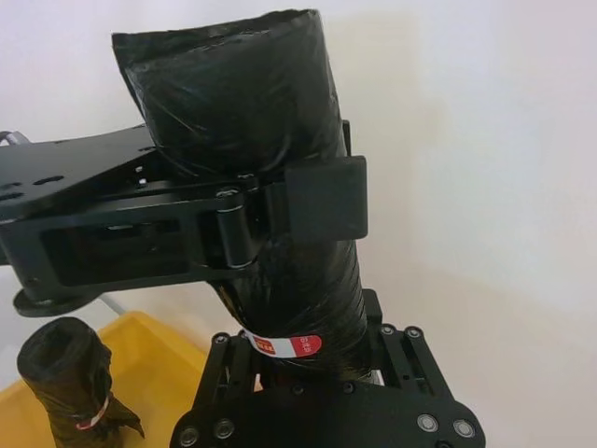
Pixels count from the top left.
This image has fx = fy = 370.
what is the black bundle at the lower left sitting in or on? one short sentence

it's in a yellow container.

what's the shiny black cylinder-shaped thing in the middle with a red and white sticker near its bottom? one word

roll

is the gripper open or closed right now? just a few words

closed around something

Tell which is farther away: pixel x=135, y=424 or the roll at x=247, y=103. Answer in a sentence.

Of pixel x=135, y=424 and the roll at x=247, y=103, the one with the larger depth is pixel x=135, y=424.

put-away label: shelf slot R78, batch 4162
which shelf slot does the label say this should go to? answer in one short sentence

it should go to shelf slot R78.

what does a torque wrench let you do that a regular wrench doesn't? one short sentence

it lets you tighten a bolt to a specific torque.

